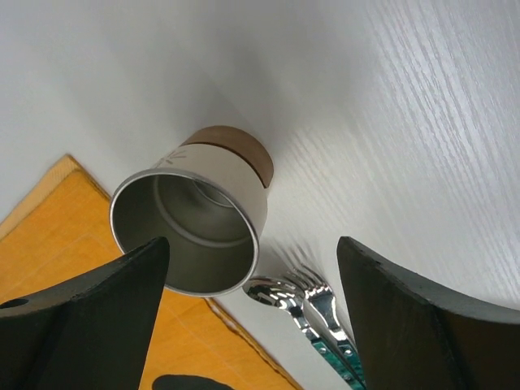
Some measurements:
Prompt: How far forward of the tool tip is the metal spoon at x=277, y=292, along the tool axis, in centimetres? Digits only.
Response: 2.4

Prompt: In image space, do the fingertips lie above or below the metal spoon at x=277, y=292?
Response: Above.

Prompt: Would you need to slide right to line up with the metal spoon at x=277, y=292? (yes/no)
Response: Yes.

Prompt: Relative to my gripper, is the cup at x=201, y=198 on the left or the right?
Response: left

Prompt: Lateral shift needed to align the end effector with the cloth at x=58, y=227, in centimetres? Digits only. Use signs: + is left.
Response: +18.1

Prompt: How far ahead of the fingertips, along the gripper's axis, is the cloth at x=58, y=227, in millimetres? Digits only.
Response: 86

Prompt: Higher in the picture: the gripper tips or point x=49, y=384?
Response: The gripper tips.

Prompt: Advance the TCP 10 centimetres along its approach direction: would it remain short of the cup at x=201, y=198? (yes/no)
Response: No.

